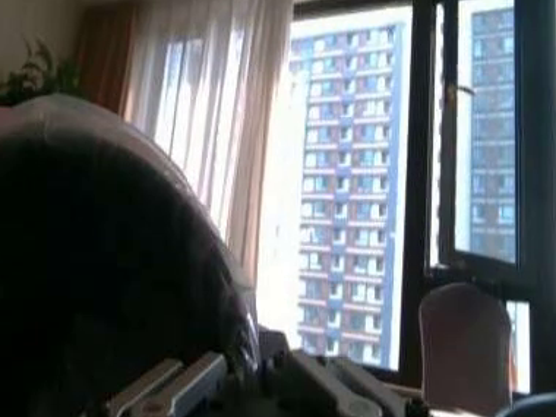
Question: How far off is point (x=381, y=120) from point (x=533, y=170)? [metres] Tell me briefly.
Answer: Close to 0.81 m.

Question: How far is point (x=291, y=13) to point (x=135, y=13)? [metres] Tell me briefly.
Answer: My estimate is 1.21 m.

Question: How far is point (x=321, y=287) from point (x=521, y=50)? [metres] Tell me briefly.
Answer: I get 1.47 m.

Question: closer one? point (x=291, y=13) / point (x=533, y=170)
Tell me briefly.
Answer: Point (x=533, y=170) is nearer the lens.

Question: What's the camera depth reading for point (x=135, y=13)? [metres] Tell me briefly.
Answer: 3.43 m or so.

